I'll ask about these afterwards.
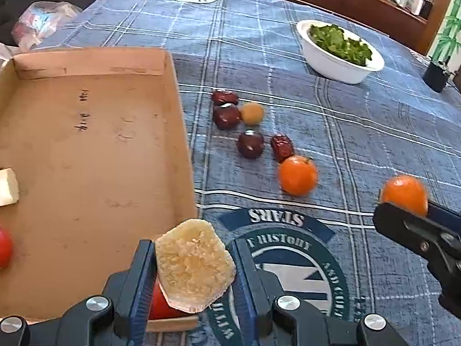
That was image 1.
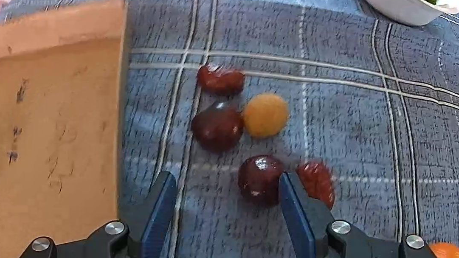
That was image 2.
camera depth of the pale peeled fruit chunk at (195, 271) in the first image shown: 9.9 cm
